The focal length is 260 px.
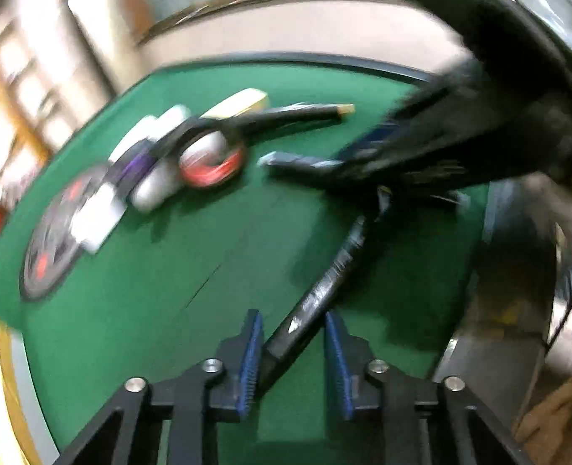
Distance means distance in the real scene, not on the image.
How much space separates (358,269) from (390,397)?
0.286ft

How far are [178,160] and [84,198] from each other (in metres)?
0.203

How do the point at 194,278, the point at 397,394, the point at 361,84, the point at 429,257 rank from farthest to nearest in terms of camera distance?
the point at 361,84 > the point at 194,278 > the point at 429,257 > the point at 397,394

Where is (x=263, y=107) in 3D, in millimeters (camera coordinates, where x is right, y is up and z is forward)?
(-23, 128, 241)

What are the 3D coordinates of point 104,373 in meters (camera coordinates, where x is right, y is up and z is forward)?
(-0.130, -0.096, 0.128)

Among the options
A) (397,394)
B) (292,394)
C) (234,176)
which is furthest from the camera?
(234,176)

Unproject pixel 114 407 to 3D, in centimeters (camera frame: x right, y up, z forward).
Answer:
(-5.0, -4.8, 4.8)

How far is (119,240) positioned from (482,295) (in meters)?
0.278

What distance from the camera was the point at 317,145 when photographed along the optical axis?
20.9cm

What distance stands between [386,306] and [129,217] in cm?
22.4

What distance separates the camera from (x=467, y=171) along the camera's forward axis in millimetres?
74

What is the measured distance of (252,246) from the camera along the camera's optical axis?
0.164 metres

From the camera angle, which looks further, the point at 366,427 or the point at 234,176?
the point at 234,176

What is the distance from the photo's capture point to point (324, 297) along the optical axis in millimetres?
124

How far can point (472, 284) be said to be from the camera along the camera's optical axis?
119mm

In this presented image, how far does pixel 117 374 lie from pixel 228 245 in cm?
12.2

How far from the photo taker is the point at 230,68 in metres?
0.389

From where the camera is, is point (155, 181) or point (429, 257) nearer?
point (429, 257)

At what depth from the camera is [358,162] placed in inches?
5.49

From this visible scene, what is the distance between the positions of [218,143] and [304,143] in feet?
0.245

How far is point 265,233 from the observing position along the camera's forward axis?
0.549 ft

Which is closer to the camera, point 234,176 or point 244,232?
point 244,232

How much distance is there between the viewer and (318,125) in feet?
0.742
